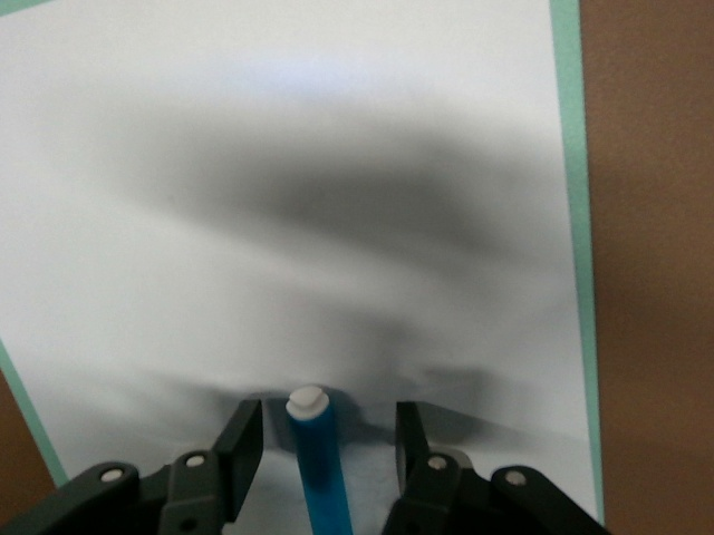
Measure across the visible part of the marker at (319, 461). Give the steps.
Physical span ≈ 1.5 cm
Endpoints: (298, 466), (340, 458)
Apparent span = √((340 − 298)² + (466 − 458)²) = 43 px
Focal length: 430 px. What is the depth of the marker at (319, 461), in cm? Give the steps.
Depth = focal length × physical span ÷ apparent span = 430 × 1.5 ÷ 43 = 15.0 cm
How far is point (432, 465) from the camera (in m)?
0.113
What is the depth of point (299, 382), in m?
0.159
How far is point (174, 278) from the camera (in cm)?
15.1
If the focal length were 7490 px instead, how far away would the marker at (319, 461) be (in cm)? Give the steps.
Depth = focal length × physical span ÷ apparent span = 7490 × 1.5 ÷ 43 = 261.3 cm
